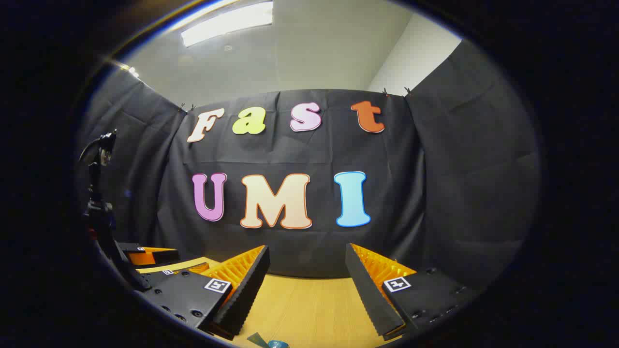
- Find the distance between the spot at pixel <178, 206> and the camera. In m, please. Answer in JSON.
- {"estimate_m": 0.750}
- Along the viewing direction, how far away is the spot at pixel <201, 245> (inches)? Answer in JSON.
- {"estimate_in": 27.5}
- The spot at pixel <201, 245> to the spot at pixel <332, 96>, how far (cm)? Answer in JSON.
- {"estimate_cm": 142.3}
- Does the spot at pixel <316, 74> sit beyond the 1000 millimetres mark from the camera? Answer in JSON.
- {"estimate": true}
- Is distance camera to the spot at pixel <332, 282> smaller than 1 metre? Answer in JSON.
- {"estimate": true}
